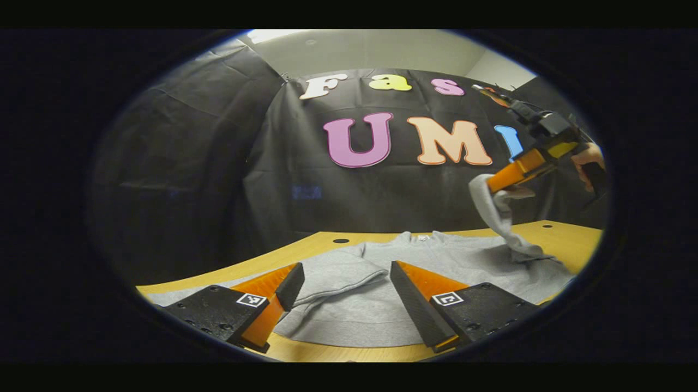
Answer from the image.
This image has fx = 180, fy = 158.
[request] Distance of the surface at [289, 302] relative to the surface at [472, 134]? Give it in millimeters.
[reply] 888mm
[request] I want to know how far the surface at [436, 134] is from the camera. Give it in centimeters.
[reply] 66.0cm
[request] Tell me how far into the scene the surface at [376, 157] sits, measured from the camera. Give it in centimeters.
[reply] 74.0cm
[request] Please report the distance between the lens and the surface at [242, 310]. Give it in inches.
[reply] 2.1in
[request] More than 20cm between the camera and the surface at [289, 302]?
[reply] No
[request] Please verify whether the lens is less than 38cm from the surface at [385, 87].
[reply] No
